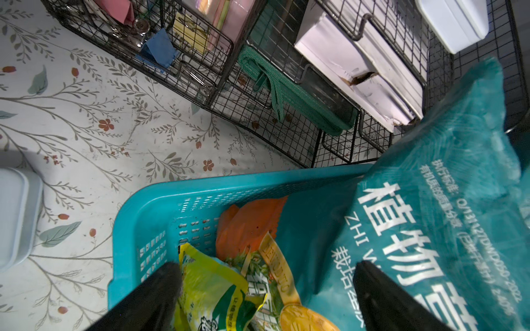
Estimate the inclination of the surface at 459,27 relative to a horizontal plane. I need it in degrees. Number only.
86

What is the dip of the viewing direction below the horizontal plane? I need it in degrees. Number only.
60

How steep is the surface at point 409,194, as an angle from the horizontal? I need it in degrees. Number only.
84

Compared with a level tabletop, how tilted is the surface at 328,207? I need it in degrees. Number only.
80

